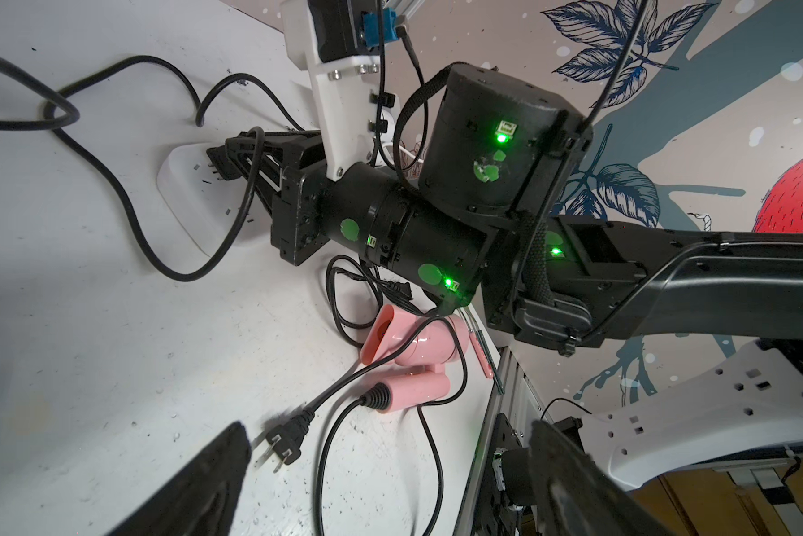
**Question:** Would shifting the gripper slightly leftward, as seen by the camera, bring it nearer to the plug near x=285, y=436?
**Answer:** yes

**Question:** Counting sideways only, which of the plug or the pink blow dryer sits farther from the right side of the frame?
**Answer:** the plug

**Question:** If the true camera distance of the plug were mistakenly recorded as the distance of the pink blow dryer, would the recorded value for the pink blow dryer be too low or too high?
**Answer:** too low

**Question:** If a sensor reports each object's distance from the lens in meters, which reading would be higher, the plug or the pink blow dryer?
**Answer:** the pink blow dryer

